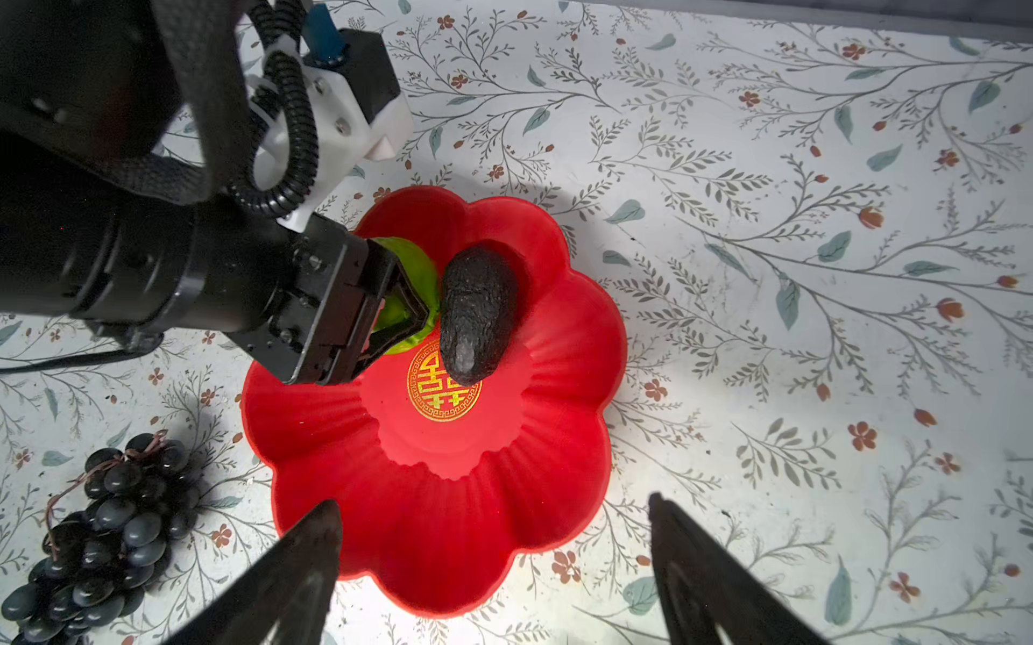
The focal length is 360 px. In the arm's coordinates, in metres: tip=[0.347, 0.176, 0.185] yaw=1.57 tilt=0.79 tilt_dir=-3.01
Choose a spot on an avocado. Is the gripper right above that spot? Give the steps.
Avocado: pixel (479, 283)
Where the gripper would land: (526, 473)
Gap right in the image ~ -0.026 m
Gap up in the image ~ 0.112 m
Image right, in the arm's axes = (cos(yaw), sin(yaw)) = (cos(1.57), sin(1.57)) = (0.001, 1.000)
Image up, in the arm's axes = (-sin(yaw), cos(yaw)) = (-1.000, 0.001)
Move = gap right * image right + gap up * image up = -0.026 * (0.001, 1.000) + 0.112 * (-1.000, 0.001) = (-0.112, -0.026) m
New position = tip + move = (0.347, 0.176) + (-0.112, -0.026) = (0.235, 0.150) m
Distance to move = sqrt((-0.112)**2 + (-0.026)**2) = 0.115 m
Lined up (within 0.02 m)? 0.115 >= 0.02, so no
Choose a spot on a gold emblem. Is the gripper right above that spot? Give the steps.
Gold emblem: pixel (443, 399)
Where the gripper would land: (526, 473)
Gap right in the image ~ -0.063 m
Gap up in the image ~ 0.048 m
Image right, in the arm's axes = (cos(yaw), sin(yaw)) = (cos(1.57), sin(1.57)) = (0.001, 1.000)
Image up, in the arm's axes = (-sin(yaw), cos(yaw)) = (-1.000, 0.001)
Move = gap right * image right + gap up * image up = -0.063 * (0.001, 1.000) + 0.048 * (-1.000, 0.001) = (-0.048, -0.063) m
New position = tip + move = (0.347, 0.176) + (-0.048, -0.063) = (0.299, 0.113) m
Distance to move = sqrt((-0.048)**2 + (-0.063)**2) = 0.079 m
Lined up (within 0.02 m)? 0.079 >= 0.02, so no
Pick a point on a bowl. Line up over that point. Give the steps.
Bowl: pixel (464, 478)
Where the gripper would land: (526, 473)
Gap right in the image ~ -0.045 m
Gap up in the image ~ -0.004 m
Image right, in the arm's axes = (cos(yaw), sin(yaw)) = (cos(1.57), sin(1.57)) = (0.001, 1.000)
Image up, in the arm's axes = (-sin(yaw), cos(yaw)) = (-1.000, 0.001)
Move = gap right * image right + gap up * image up = -0.045 * (0.001, 1.000) + (-0.004) * (-1.000, 0.001) = (0.004, -0.045) m
New position = tip + move = (0.347, 0.176) + (0.004, -0.045) = (0.351, 0.131) m
Distance to move = sqrt(0.004**2 + (-0.045)**2) = 0.045 m
Lined up before the move (within 0.02 m)? 0.045 >= 0.02, so no
